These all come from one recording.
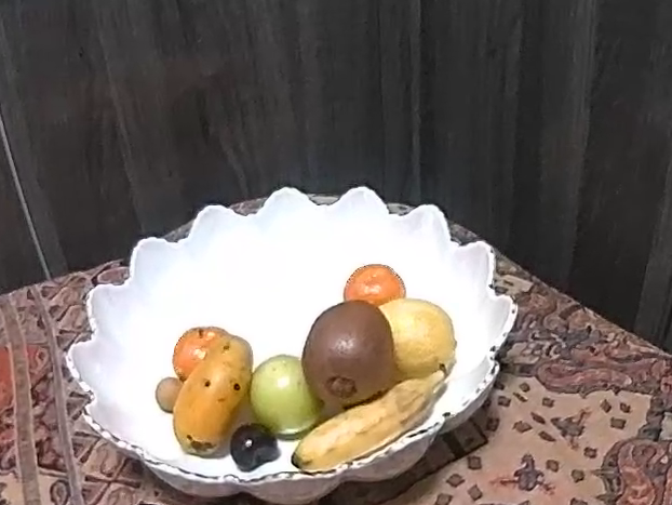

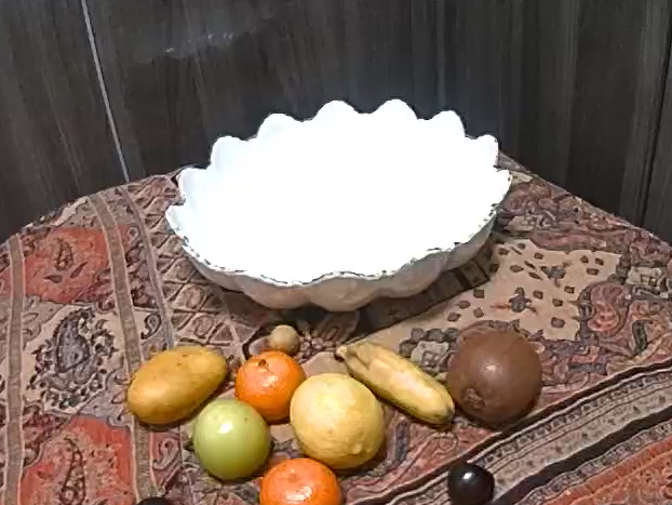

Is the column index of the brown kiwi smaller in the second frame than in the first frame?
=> no
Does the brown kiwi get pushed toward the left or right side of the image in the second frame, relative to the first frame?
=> right
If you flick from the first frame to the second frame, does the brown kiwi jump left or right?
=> right
